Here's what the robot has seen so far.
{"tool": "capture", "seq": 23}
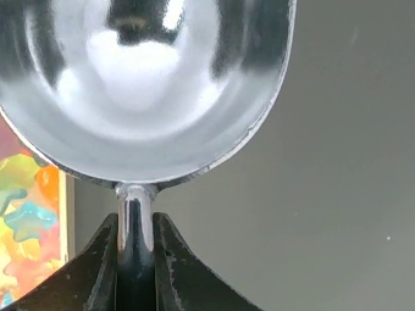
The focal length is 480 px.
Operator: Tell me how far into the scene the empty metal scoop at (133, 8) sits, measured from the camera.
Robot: 9.5cm.
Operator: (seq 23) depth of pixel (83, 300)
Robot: 8.1cm.
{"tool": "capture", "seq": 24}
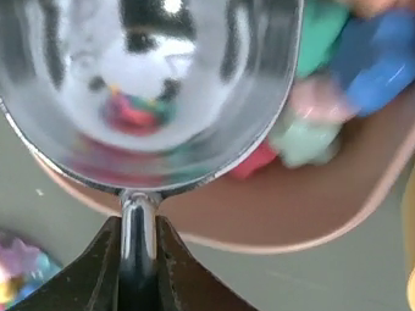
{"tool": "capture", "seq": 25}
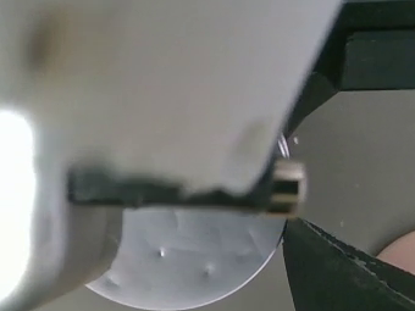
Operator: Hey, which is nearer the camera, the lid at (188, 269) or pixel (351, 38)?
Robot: Pixel (351, 38).
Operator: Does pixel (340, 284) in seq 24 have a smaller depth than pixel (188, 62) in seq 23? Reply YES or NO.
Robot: NO.
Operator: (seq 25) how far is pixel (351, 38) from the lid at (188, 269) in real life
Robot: 9.5cm.
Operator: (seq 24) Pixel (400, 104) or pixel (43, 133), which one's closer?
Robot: Pixel (43, 133).
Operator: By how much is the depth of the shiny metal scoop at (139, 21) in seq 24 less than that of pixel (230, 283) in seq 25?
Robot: 5.5cm.
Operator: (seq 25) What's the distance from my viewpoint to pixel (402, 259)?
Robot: 20.9cm.
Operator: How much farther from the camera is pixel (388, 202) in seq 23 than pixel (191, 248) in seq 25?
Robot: 7.8cm.
